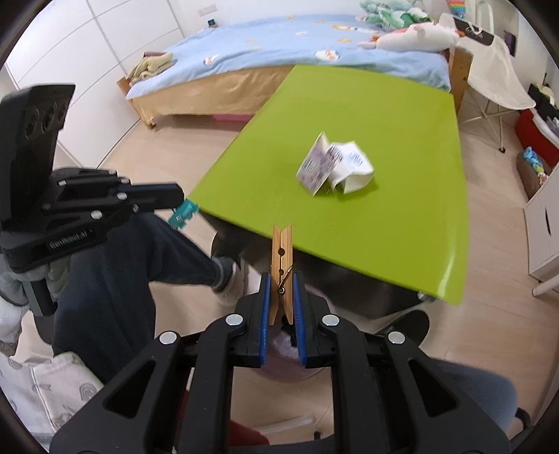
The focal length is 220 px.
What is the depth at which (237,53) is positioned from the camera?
657mm

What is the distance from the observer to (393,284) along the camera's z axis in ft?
0.74

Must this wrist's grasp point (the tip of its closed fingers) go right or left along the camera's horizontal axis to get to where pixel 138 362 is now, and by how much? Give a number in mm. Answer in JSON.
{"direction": "left", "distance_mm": 49}

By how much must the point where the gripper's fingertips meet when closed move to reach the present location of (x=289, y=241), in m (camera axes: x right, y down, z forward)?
(0.004, -0.028, -0.002)

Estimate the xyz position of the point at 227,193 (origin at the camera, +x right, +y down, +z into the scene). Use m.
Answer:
(-0.085, -0.053, 0.340)

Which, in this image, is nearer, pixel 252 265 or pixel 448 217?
pixel 448 217

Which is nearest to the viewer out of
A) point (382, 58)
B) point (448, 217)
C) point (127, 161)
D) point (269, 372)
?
point (448, 217)

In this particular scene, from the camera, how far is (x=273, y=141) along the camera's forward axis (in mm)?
381

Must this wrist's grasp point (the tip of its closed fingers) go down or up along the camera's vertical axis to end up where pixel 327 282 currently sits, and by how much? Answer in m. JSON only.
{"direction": "down", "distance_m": 0.064}

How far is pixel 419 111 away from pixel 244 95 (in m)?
0.71

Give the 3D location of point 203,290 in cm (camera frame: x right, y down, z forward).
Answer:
(-25.9, 21.6, 67.6)

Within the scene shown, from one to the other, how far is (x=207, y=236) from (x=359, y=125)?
0.65 meters

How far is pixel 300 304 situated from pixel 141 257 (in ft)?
0.97

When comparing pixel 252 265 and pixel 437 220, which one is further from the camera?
pixel 252 265

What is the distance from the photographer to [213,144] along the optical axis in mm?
1062

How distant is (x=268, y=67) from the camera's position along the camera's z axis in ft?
2.05

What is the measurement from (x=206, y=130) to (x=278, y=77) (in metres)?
0.67

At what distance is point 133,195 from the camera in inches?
4.97

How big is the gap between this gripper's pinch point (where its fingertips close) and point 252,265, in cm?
47.4

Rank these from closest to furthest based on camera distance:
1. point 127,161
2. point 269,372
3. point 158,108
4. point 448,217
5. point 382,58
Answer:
1. point 448,217
2. point 269,372
3. point 382,58
4. point 158,108
5. point 127,161

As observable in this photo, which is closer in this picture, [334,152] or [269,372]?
[334,152]

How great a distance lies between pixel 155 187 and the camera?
0.14 metres

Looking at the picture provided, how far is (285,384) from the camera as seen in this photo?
489 millimetres

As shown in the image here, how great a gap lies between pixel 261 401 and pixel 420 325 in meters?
0.50

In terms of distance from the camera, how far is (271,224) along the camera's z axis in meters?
0.29

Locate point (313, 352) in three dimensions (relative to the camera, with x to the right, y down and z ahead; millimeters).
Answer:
(12, 45, 66)

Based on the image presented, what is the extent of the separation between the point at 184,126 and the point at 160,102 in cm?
26.8
